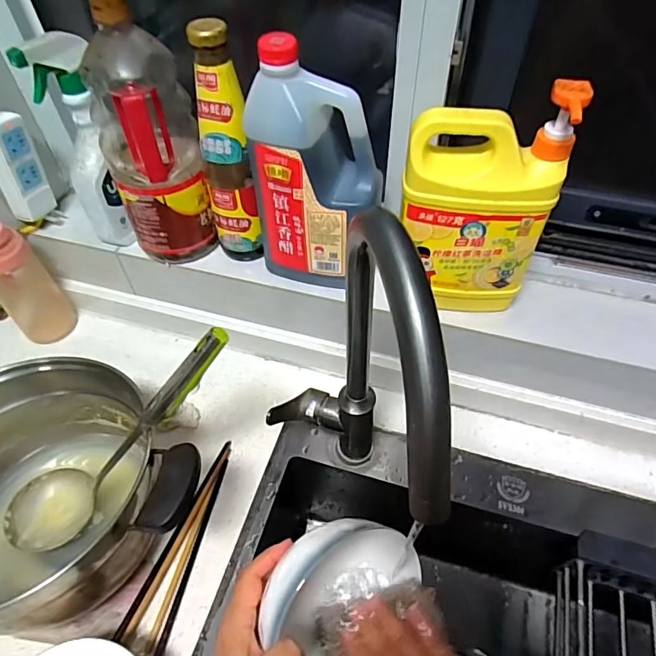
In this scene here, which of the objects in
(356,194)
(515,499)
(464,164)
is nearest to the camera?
(464,164)

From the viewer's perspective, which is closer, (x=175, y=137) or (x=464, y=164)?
(x=464, y=164)

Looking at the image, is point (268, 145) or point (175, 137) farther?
point (175, 137)

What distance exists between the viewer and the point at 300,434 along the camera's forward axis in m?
0.608

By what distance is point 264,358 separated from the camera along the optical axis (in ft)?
2.254

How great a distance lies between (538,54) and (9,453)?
2.370 ft

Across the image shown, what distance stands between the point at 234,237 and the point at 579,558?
0.541 meters

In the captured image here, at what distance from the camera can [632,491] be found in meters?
0.567

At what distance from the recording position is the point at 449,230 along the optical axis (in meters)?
0.473

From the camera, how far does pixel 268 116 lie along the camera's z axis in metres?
0.450

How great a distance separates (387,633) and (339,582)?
5.9 cm

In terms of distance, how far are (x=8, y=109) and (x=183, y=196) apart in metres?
0.267

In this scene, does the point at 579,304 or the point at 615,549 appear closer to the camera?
the point at 615,549

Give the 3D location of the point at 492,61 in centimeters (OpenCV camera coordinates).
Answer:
(17.0, -27.6, 49.4)

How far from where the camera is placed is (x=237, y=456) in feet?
1.956

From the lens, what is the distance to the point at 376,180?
50.2 cm

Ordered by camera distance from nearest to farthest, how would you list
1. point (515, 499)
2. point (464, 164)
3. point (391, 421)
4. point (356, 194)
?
point (464, 164) < point (356, 194) < point (515, 499) < point (391, 421)

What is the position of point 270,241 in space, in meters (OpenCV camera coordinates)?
(-0.068, -0.101, 0.559)

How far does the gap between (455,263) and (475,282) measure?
0.035m

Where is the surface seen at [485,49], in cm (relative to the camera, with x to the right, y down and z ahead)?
(16.2, -28.5, 48.9)

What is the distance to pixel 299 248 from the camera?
1.785 ft

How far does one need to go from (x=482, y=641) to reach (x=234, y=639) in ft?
1.585

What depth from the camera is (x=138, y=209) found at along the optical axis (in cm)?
54.8
